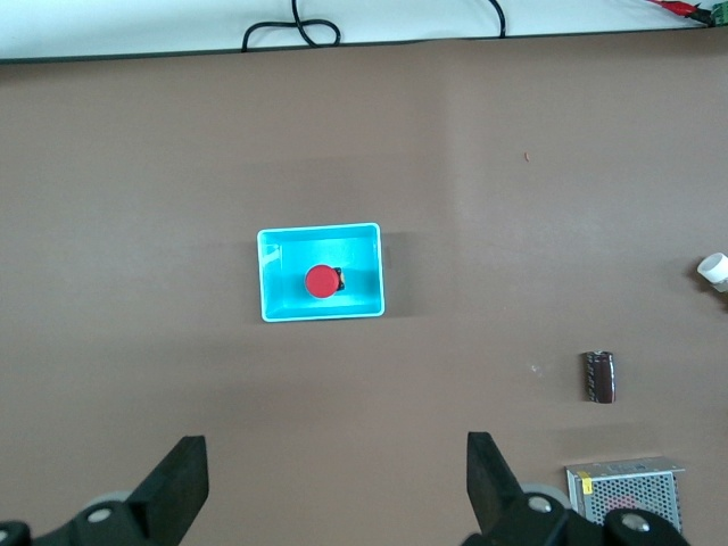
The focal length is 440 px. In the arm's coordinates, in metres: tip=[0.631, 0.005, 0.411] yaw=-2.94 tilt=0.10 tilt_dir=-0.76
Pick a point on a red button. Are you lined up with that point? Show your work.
Red button: pixel (322, 278)
Where the gripper would land: (378, 322)
Error right in the image ≈ -0.061 m
Error up in the image ≈ 0.061 m
Image right, in the arm's axes = (cos(yaw), sin(yaw)) = (cos(-2.94), sin(-2.94)) = (-0.980, -0.200)
Image up, in the arm's axes = (-sin(yaw), cos(yaw)) = (0.200, -0.980)
Move = error right * image right + error up * image up = -0.061 * (-0.980, -0.200) + 0.061 * (0.200, -0.980) = (0.072, -0.048) m
Target = tip + move = (0.631, 0.005) + (0.072, -0.048) = (0.703, -0.043) m
Distance to move = sqrt(0.072^2 + (-0.048)^2) = 0.087 m
Lined up (within 0.02 m)? 0.087 >= 0.02, so no
